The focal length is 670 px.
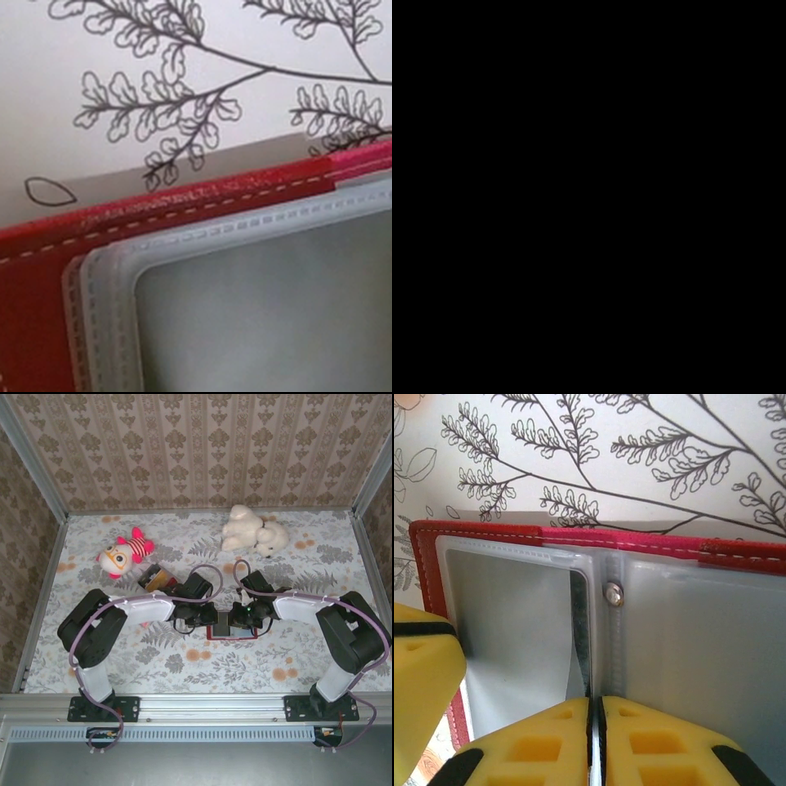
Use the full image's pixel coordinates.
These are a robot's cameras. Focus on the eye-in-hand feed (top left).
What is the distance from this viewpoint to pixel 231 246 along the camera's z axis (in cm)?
9.4

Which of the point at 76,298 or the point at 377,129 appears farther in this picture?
the point at 377,129

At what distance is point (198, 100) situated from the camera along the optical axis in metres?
0.095

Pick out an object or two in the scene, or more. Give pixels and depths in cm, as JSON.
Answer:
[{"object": "upright grey leaf", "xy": [284, 337], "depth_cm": 10.1}]

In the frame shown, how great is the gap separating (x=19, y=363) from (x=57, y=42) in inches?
1.58

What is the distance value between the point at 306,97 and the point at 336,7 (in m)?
0.014

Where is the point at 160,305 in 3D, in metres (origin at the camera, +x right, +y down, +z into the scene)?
(-0.005, 0.015, 0.090)

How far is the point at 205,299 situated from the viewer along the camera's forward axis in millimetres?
94

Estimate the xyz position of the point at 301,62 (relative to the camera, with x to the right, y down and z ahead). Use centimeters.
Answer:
(1.6, -2.0, 10.3)

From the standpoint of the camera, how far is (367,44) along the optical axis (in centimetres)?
10.9

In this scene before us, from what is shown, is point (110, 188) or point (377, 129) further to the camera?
point (377, 129)

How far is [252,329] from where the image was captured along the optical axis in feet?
0.322

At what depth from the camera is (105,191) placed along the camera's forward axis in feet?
0.295

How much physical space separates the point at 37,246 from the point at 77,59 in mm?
24

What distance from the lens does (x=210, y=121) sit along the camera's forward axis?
0.097 m

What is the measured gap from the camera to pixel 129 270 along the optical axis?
3.33 inches
